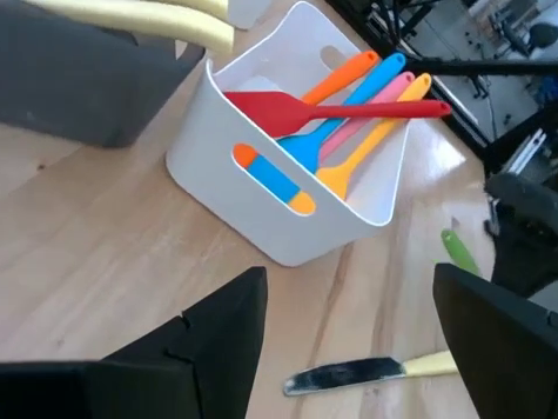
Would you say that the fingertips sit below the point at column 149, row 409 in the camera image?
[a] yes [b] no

b

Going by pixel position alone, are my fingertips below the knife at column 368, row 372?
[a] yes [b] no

b

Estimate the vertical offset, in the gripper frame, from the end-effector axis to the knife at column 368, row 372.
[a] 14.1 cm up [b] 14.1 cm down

b

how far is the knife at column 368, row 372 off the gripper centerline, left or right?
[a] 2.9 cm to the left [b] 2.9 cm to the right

b

